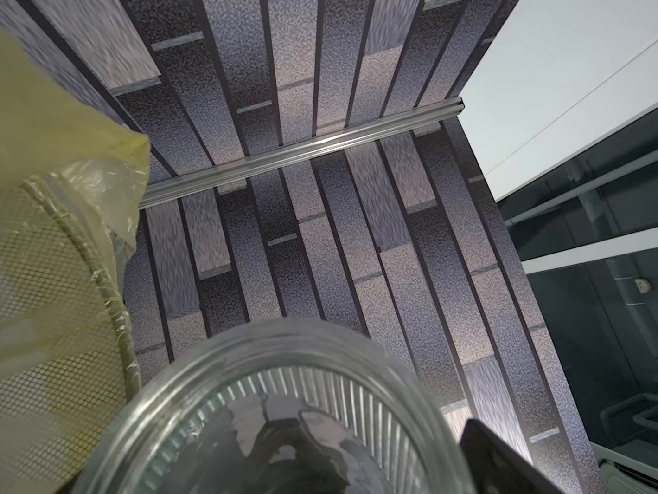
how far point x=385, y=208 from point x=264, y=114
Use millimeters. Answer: About 346 millimeters
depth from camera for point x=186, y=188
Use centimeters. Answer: About 73.5 centimeters
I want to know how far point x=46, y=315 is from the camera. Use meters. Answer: About 0.191 meters
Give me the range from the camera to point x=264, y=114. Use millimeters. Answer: About 633 millimeters
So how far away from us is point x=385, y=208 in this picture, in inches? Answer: About 30.6 inches
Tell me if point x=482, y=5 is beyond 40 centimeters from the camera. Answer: Yes
